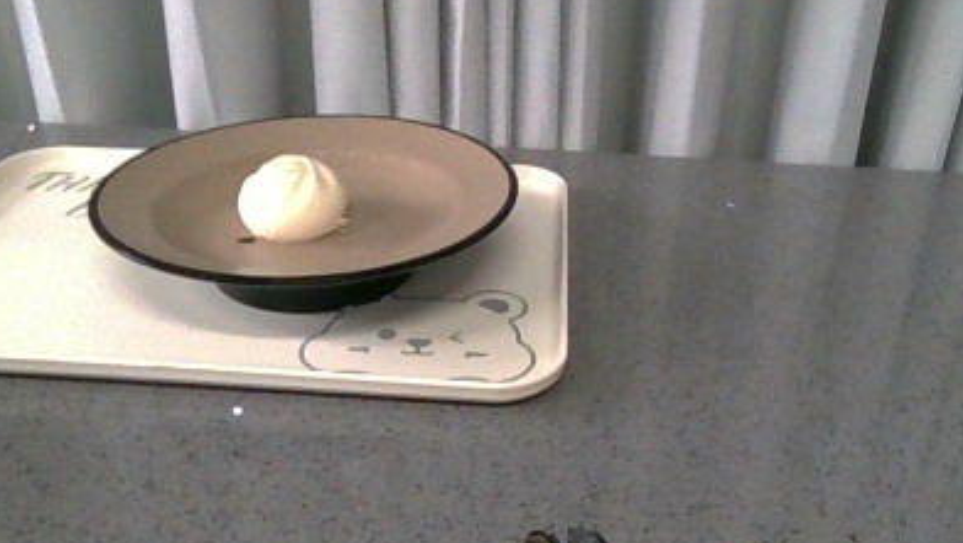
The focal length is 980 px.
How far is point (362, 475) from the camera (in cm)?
39.4
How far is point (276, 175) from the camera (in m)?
0.51
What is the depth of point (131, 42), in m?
0.75
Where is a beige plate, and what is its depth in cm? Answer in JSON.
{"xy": [428, 190], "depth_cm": 56.7}
